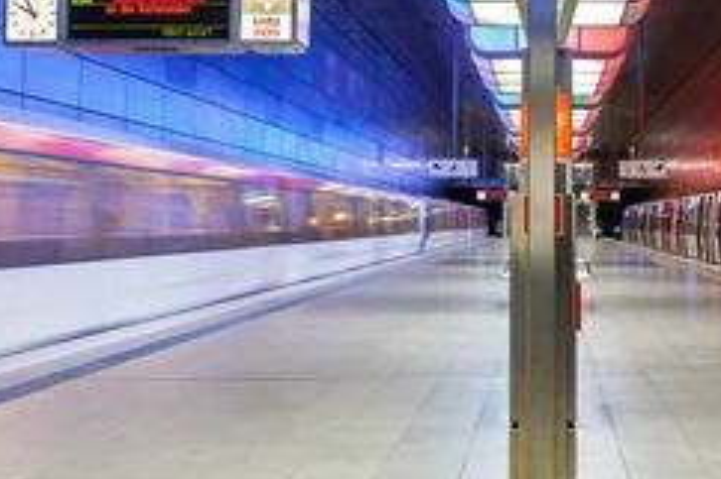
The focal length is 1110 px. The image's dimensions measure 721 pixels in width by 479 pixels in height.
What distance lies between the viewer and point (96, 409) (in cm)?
801

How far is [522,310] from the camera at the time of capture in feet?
13.8

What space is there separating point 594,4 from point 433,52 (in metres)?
28.0

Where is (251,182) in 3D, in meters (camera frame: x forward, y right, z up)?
(20.15, -1.86, 1.03)

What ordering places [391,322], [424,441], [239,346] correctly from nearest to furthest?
1. [424,441]
2. [239,346]
3. [391,322]

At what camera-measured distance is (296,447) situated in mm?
6638

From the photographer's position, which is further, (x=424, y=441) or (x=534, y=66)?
(x=424, y=441)

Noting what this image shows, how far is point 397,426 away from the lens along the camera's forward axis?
281 inches

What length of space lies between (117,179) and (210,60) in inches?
358

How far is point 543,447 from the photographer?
4.13 meters

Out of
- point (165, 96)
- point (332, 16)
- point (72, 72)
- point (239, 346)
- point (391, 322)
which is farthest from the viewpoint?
point (332, 16)

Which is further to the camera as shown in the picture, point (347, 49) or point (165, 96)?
point (347, 49)

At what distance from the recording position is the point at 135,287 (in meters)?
14.5

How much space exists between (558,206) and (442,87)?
56511 millimetres

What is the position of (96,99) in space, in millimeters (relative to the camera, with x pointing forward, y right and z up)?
(17661, -3940, 2169)

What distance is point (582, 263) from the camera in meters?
4.54

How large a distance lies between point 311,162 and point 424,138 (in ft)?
86.1

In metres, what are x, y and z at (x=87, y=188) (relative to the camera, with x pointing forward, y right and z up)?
(13.21, -3.01, 0.61)

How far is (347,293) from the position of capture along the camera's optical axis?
1913 centimetres

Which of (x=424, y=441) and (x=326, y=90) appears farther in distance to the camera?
(x=326, y=90)

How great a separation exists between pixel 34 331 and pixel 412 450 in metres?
6.33

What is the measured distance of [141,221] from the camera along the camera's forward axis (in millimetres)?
14799

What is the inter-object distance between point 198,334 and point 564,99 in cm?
859
